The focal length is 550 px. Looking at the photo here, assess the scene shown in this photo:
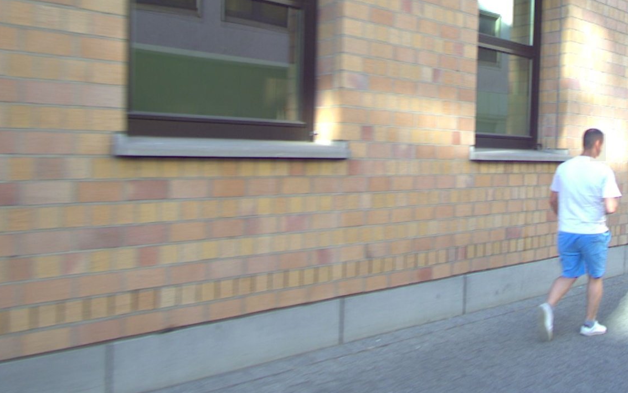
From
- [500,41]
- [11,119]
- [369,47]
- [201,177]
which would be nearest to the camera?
[11,119]

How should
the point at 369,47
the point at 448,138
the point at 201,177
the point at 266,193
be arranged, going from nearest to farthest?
the point at 201,177
the point at 266,193
the point at 369,47
the point at 448,138

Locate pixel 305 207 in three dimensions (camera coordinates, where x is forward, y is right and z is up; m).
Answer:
(3.90, -0.05, -0.07)

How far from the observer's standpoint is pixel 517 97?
20.1 feet

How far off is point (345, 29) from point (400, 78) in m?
0.62

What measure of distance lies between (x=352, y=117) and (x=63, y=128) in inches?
75.6

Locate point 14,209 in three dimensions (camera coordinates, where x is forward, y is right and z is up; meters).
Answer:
(2.95, -1.51, -0.06)

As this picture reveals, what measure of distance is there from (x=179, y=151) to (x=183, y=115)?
477mm

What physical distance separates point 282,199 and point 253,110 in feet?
2.44

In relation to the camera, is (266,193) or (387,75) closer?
(266,193)

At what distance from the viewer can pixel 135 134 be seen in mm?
3460

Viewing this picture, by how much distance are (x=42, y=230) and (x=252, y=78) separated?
1704 millimetres

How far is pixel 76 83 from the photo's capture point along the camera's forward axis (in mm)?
3040

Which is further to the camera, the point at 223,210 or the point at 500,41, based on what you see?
the point at 500,41

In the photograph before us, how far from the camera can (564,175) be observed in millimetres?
4384

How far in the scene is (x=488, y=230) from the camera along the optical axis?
5.04 metres

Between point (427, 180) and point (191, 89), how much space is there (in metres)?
2.00

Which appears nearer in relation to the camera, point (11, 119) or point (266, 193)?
point (11, 119)

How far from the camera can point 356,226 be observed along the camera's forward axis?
4.16 meters

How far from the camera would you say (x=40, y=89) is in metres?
2.96

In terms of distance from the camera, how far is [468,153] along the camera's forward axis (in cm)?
479

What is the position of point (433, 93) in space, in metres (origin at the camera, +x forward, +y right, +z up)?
(4.49, 1.01, 0.83)

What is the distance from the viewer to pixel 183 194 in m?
3.43
